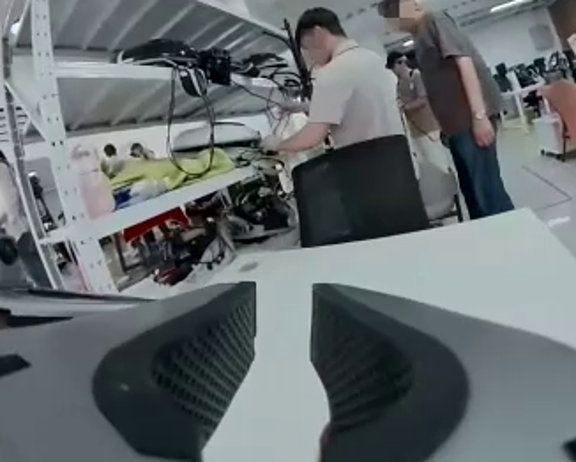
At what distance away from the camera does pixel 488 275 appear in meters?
0.399

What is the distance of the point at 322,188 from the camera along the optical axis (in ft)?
3.389

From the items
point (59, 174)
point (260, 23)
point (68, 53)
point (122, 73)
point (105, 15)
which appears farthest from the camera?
point (260, 23)

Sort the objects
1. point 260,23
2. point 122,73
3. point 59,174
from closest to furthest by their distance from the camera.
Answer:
point 59,174 → point 122,73 → point 260,23

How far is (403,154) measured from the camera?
0.872 meters

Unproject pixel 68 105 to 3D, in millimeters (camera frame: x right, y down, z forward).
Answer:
(-767, -382, 685)

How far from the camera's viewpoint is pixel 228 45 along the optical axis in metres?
1.482

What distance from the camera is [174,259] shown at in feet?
3.544

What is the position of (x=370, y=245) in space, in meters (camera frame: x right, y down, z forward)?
(0.204, 0.040, 0.667)

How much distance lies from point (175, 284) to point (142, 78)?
2.296 ft

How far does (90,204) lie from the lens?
585 mm

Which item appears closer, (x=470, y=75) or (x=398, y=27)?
(x=470, y=75)

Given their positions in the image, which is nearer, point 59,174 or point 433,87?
point 59,174

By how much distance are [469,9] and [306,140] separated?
503.9cm

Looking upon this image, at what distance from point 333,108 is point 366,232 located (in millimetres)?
466

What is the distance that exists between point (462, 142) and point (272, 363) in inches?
51.39

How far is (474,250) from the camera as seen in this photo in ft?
1.548

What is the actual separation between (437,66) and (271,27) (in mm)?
1083

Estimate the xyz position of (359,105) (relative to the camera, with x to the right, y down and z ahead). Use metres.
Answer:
(0.268, -0.446, 0.878)

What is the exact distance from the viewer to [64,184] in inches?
19.95

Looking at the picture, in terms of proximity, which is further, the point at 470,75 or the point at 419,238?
the point at 470,75

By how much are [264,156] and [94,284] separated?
2.698ft

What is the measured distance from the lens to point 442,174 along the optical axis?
1.328 metres
